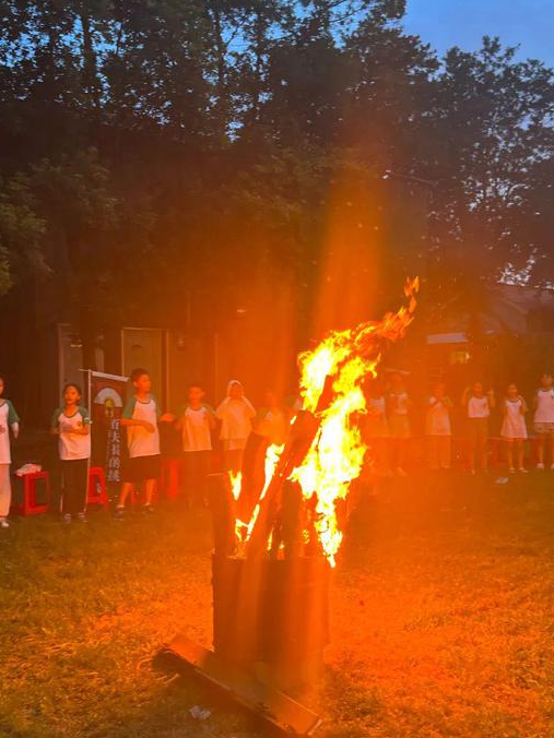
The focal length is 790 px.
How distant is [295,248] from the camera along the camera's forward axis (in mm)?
13832

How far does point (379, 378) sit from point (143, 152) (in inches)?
269

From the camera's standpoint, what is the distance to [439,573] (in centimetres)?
707

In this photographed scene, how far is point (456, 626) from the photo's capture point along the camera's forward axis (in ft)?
18.3

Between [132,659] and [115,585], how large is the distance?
171cm

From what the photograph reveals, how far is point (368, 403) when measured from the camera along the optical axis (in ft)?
44.5

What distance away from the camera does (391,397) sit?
13867mm

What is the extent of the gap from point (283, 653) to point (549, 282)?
1248 inches

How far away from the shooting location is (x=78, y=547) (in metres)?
8.24

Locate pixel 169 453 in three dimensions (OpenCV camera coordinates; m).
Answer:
(-1.81, 1.44, 13.30)

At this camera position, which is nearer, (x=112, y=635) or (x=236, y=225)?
(x=112, y=635)

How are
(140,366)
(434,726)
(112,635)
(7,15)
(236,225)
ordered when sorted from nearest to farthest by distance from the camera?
(434,726) → (112,635) → (7,15) → (236,225) → (140,366)

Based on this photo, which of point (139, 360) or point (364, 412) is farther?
point (139, 360)

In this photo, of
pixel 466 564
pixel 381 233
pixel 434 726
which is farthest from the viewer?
pixel 381 233

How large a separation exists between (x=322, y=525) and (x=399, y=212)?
20.3 meters

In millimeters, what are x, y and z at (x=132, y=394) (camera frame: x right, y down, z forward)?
(-1876, 335, 10236)

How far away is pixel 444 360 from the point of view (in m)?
38.0

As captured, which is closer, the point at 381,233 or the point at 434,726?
the point at 434,726

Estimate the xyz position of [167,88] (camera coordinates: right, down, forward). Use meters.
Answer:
(-1.75, -4.48, 12.72)

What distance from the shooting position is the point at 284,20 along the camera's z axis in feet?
58.8

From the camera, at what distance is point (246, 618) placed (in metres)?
4.64

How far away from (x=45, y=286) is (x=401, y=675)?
1607cm

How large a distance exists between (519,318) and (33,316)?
3059 cm
